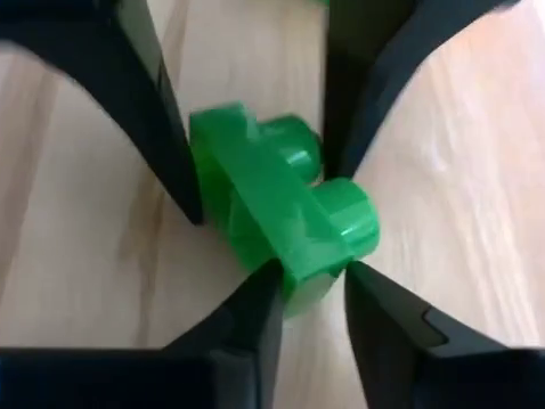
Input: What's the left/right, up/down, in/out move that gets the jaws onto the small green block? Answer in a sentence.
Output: The end effector reaches the small green block with its fingertips after moving 6 millimetres to the left, 19 millimetres up and 7 millimetres back.
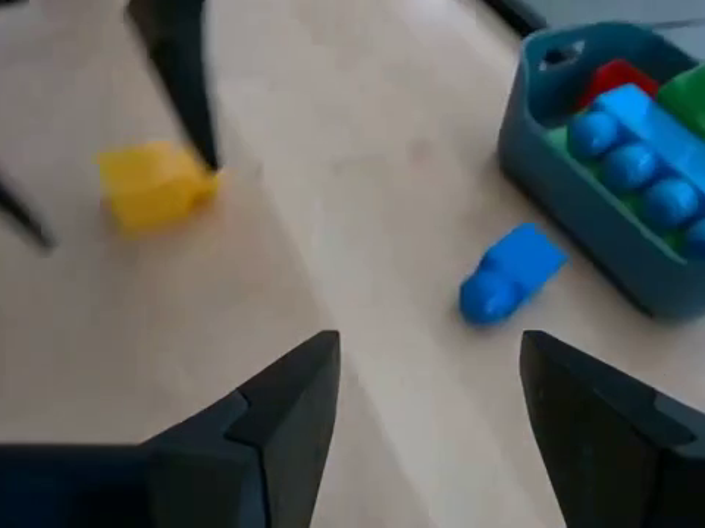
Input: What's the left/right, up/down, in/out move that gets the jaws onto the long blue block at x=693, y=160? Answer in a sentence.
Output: The end effector reaches the long blue block at x=693, y=160 with its fingertips after moving 173 millimetres to the right, 17 millimetres up and 190 millimetres forward.
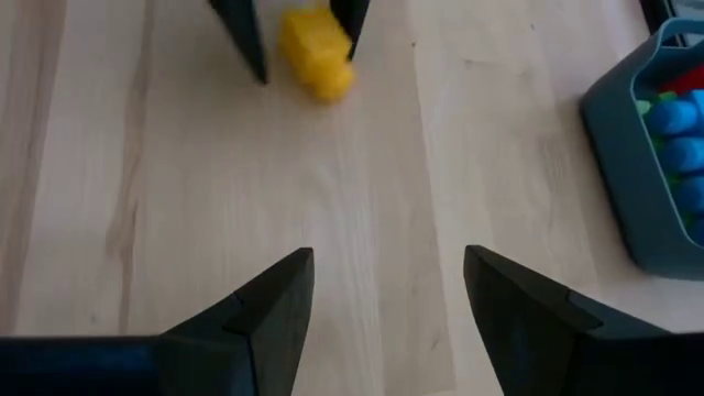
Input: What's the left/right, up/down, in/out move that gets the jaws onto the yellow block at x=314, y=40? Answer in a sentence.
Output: The end effector reaches the yellow block at x=314, y=40 with its fingertips after moving 37 millimetres to the left, 72 millimetres up and 153 millimetres forward.
